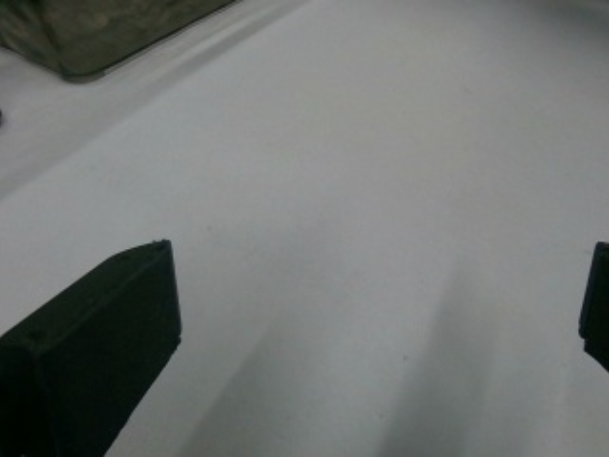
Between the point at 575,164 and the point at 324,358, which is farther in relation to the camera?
the point at 575,164

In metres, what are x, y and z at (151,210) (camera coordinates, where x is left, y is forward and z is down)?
(0.056, 0.159, -0.007)

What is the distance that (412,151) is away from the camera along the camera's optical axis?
0.191 metres

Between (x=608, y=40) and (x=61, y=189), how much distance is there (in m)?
0.362

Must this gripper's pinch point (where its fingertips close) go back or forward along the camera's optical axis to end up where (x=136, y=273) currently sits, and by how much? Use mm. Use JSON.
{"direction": "back", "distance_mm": 38}

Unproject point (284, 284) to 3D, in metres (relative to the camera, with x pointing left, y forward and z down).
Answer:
(0.006, 0.143, 0.019)

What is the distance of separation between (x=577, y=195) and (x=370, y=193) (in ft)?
0.331

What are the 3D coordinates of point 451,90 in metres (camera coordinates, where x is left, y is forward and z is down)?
(-0.084, 0.226, -0.078)

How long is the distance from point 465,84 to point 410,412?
188mm

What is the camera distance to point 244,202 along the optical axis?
16.4cm

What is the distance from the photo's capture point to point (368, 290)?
0.144m

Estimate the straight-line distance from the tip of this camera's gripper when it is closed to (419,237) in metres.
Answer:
0.055

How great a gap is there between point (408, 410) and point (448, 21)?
0.868ft

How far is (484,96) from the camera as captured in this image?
0.226 meters

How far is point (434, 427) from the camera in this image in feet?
0.384

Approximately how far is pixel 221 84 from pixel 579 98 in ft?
0.684

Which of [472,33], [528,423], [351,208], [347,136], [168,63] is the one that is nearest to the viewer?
[528,423]

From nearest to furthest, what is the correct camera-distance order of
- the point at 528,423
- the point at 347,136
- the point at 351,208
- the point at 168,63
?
the point at 528,423 → the point at 351,208 → the point at 347,136 → the point at 168,63

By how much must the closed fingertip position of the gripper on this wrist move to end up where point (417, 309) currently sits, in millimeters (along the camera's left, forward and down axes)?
(-19, 28, 21)

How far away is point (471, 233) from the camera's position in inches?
6.42

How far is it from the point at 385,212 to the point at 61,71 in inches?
6.25

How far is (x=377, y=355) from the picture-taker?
130 millimetres

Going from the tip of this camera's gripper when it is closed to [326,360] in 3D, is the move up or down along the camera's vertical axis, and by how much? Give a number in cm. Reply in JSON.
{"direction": "down", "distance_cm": 3.3}

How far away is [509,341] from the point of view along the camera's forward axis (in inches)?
5.31

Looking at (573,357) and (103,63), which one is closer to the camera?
(573,357)

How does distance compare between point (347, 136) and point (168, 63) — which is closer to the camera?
point (347, 136)

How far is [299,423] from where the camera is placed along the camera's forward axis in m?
0.116
